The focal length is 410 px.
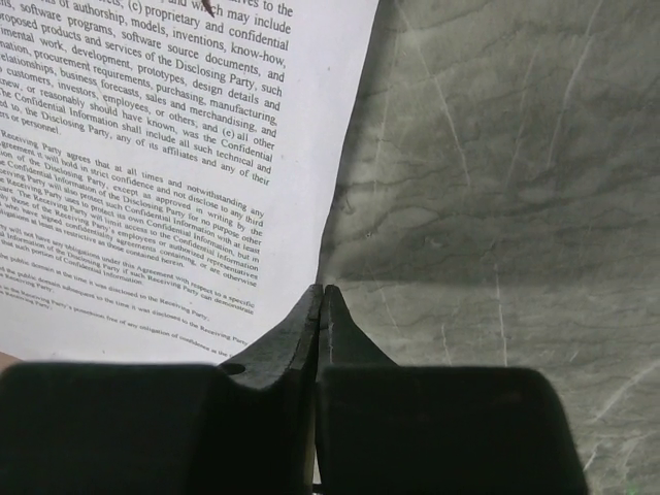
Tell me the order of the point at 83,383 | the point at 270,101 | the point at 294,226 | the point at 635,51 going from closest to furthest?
the point at 83,383 < the point at 635,51 < the point at 270,101 < the point at 294,226

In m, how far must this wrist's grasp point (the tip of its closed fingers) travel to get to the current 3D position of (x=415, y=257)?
0.036

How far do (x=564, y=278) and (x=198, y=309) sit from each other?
0.151 m

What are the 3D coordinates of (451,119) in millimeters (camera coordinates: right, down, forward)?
(33, -37, 119)

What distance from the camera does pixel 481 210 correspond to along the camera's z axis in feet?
0.434

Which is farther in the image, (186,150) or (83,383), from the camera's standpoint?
(186,150)

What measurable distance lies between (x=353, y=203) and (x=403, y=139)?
0.028 metres

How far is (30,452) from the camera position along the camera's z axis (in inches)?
1.18

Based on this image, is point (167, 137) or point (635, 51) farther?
point (167, 137)

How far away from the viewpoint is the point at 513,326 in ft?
0.512

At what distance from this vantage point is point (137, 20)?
0.120 metres

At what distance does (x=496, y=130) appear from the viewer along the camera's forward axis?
118 mm

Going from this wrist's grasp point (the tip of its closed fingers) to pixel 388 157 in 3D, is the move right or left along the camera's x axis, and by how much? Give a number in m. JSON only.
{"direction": "right", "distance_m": 0.021}

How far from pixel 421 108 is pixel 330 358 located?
0.254ft

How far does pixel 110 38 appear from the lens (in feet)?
0.408

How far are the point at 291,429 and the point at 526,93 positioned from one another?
105 millimetres

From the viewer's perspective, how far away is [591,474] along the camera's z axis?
0.198m

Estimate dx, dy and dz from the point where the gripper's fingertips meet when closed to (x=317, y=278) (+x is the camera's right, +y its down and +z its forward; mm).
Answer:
(-3, -5, 13)

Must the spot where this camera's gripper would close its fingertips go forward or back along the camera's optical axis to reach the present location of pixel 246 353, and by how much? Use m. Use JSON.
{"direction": "back", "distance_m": 0.065}

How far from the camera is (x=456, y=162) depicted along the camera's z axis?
125 mm

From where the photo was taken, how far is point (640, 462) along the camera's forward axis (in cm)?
18.5

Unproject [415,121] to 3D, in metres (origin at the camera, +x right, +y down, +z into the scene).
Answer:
(0.023, -0.037, 0.121)

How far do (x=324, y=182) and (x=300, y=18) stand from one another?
0.050m

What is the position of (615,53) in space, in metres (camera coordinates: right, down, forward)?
(0.070, -0.049, 0.102)

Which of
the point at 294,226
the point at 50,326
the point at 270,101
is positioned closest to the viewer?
the point at 270,101
